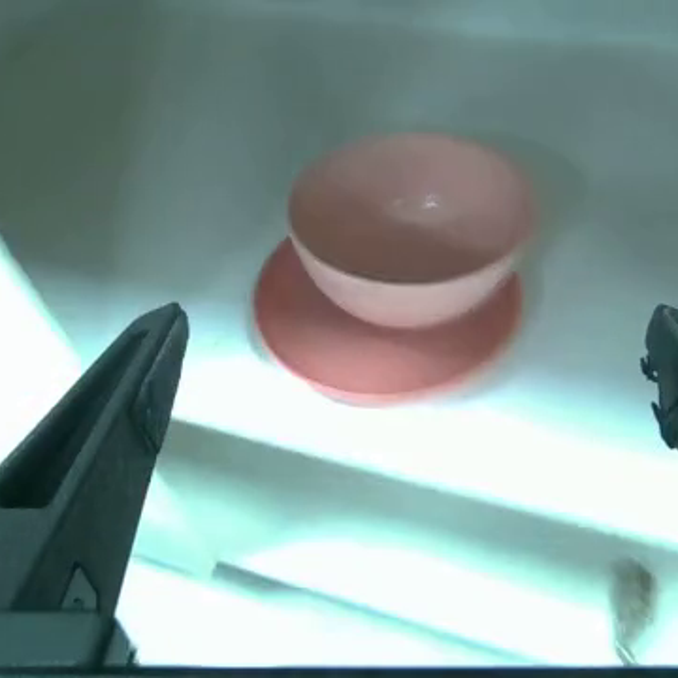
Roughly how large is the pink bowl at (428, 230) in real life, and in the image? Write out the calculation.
Real size: about 13.1 cm
Edge pixels: (290, 230), (532, 230)
Apparent size = 532 - 290 = 242 px
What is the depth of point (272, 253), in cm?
39.9
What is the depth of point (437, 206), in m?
0.394
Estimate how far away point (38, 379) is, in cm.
33.9
